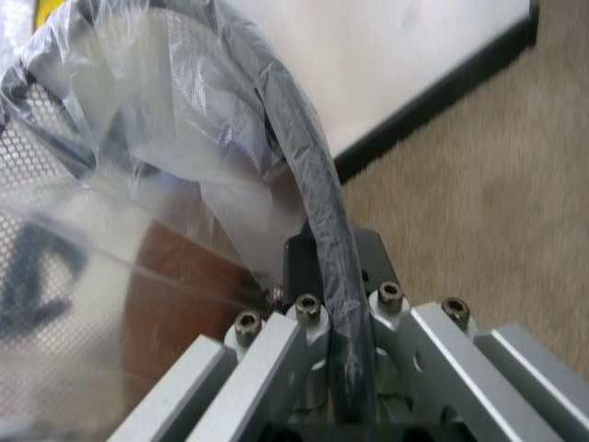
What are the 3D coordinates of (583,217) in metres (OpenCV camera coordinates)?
(0.351, -0.006, 0.354)

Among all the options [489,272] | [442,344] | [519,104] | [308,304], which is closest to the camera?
[442,344]

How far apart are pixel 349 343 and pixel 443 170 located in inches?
17.69

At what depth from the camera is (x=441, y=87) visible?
0.485m

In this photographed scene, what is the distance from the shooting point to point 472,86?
0.493 m

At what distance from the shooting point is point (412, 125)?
0.510 m

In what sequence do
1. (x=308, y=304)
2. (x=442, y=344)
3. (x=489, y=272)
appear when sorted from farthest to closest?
1. (x=489, y=272)
2. (x=308, y=304)
3. (x=442, y=344)

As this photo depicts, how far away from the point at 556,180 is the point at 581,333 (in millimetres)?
154

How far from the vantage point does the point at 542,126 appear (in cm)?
42.4

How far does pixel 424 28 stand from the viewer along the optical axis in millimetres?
425

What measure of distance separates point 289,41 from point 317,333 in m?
0.366

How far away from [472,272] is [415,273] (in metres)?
0.071

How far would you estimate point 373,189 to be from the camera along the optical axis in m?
0.514

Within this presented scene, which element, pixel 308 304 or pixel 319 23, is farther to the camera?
pixel 319 23

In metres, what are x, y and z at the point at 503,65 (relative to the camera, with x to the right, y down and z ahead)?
(0.348, -0.195, 0.484)

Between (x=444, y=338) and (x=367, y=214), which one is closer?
(x=444, y=338)

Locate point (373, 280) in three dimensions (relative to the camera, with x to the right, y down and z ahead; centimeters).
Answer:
(2.7, 1.4, 10.1)

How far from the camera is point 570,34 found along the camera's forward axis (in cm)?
46.5

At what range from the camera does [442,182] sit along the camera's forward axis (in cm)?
46.1

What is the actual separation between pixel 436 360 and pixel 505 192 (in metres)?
0.434

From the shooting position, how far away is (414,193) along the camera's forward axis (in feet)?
1.558

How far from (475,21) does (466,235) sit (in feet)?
0.789
